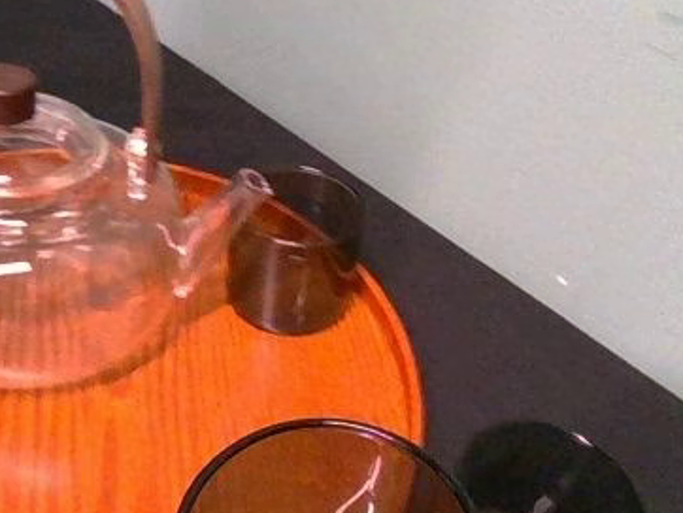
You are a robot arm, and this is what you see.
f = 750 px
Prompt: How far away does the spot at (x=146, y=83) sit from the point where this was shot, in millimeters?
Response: 289

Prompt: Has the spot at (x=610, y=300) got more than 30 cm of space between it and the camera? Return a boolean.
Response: True

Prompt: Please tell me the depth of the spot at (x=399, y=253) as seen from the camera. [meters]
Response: 0.457

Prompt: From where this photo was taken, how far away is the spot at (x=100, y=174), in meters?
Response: 0.308

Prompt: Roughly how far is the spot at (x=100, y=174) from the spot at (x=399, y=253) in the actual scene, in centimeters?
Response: 20.3

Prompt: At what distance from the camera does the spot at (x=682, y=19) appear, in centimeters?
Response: 34.8

